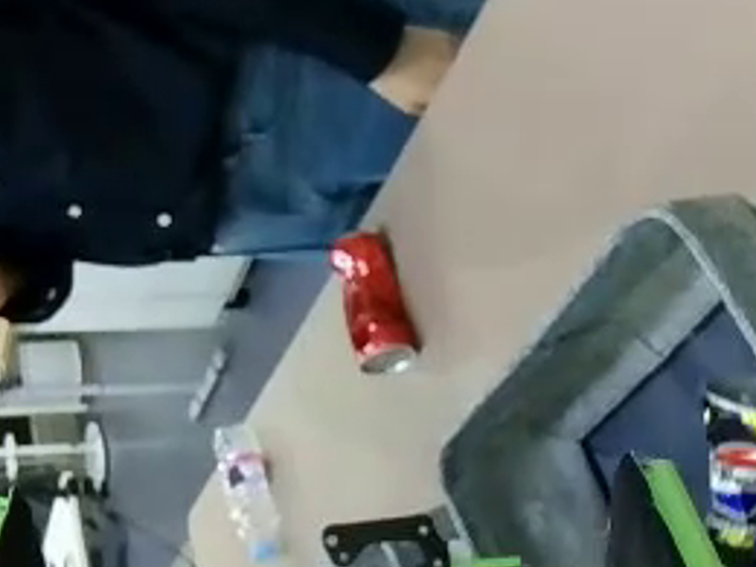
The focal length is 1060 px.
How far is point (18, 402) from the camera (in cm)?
493.2
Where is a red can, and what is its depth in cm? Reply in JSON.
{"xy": [382, 327], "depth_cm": 90.9}
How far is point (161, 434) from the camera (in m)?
4.59
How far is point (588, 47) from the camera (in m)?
0.70
